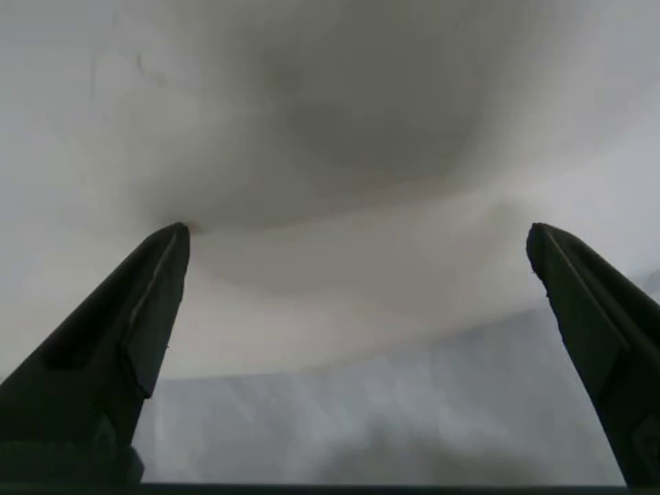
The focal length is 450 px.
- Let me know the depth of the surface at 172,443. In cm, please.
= 87
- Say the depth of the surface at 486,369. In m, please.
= 0.65
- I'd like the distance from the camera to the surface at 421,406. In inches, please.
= 27
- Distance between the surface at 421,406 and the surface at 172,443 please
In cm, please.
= 50
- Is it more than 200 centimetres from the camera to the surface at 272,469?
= no
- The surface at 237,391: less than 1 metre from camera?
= yes
